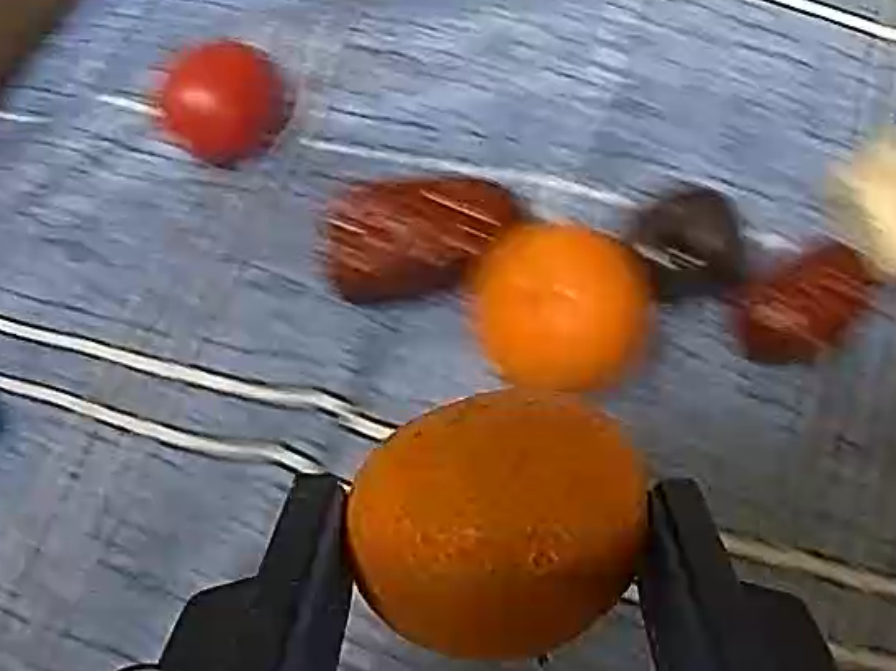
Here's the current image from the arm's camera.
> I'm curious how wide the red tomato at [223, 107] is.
0.033 metres.
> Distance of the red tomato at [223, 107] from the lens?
0.238 metres.
